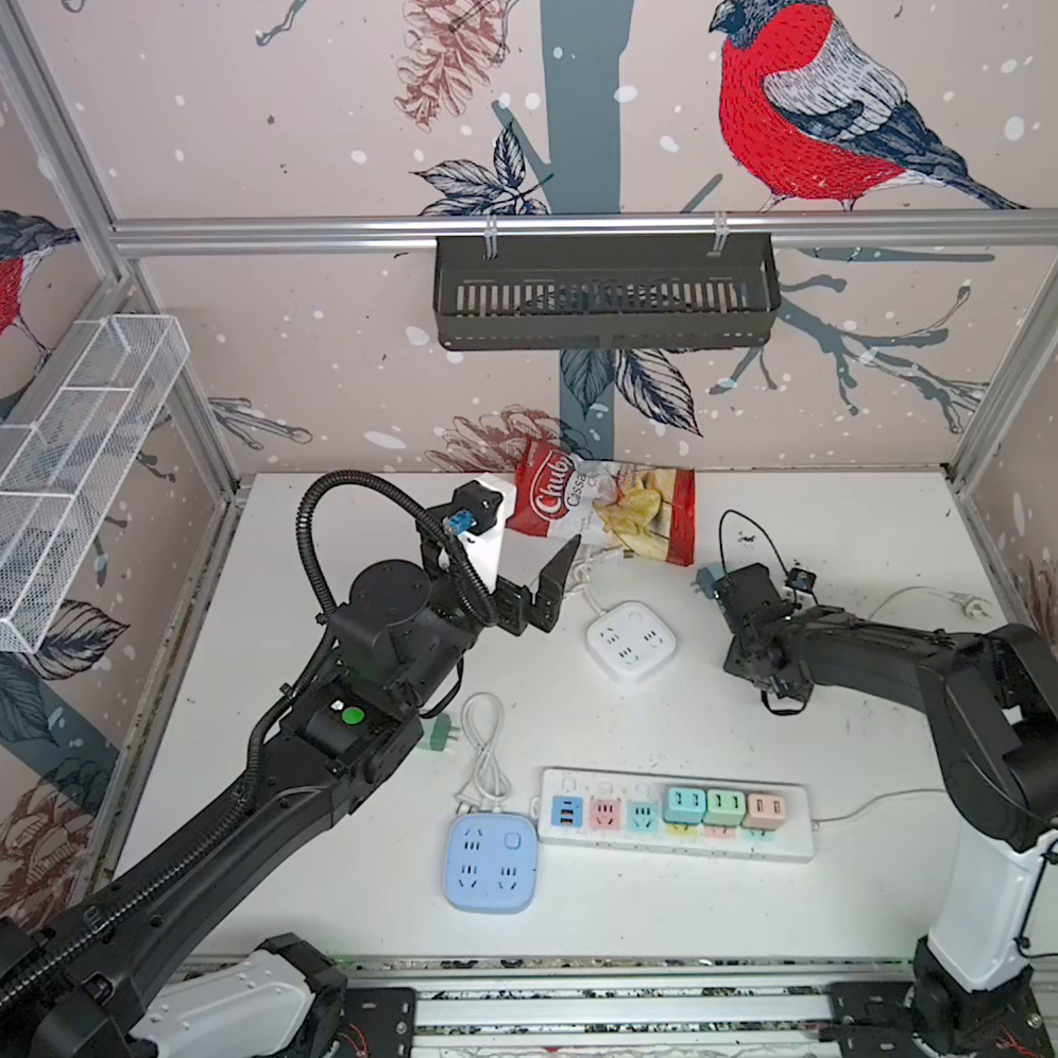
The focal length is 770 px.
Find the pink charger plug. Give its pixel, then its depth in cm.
(766, 811), 81.8 cm
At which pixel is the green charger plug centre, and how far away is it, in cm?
(724, 808), 81.8 cm
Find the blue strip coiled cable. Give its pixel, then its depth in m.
(491, 782), 0.903 m
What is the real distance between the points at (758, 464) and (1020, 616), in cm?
44.0
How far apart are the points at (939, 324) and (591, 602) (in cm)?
62.0
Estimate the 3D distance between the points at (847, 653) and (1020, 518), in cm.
64.6
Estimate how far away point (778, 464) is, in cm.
127.0
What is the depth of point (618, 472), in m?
1.190
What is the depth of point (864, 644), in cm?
64.2
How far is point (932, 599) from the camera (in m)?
1.061
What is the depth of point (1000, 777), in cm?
50.5
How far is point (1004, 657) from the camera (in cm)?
56.8
